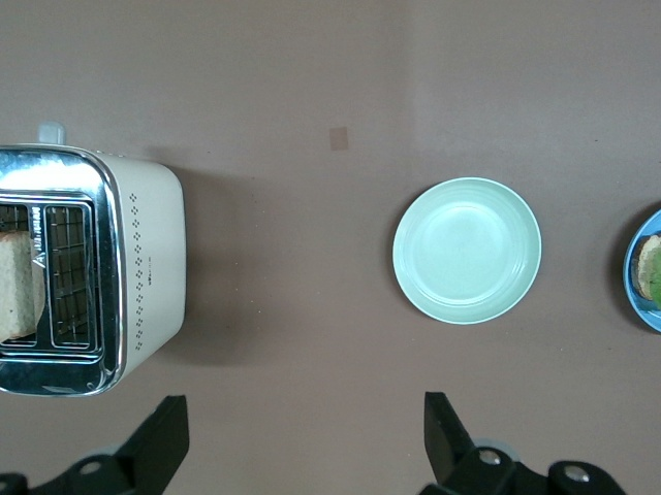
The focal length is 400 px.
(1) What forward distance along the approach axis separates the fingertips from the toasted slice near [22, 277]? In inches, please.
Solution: The toasted slice near [22, 277]: 8.6 in.
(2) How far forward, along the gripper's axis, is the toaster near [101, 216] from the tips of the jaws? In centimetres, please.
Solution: 21.4 cm along the approach axis.
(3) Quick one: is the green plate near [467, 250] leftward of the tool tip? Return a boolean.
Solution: False
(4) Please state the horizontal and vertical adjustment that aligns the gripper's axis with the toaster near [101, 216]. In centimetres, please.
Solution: You'd move 20.7 cm to the left and 7.7 cm up.
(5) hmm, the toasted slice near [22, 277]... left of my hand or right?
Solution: Confirmed: left.
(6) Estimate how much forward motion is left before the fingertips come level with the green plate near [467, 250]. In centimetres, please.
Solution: Something like 39.0 cm.
